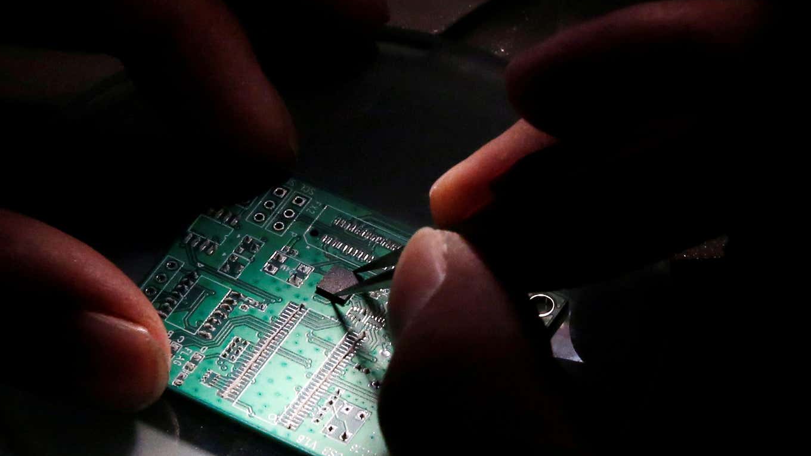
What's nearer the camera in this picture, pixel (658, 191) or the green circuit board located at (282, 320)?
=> Pixel (658, 191).
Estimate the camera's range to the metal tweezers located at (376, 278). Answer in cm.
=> 22.5 cm.
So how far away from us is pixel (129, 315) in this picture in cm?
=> 21.8 cm.
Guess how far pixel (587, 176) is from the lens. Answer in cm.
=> 19.5 cm.
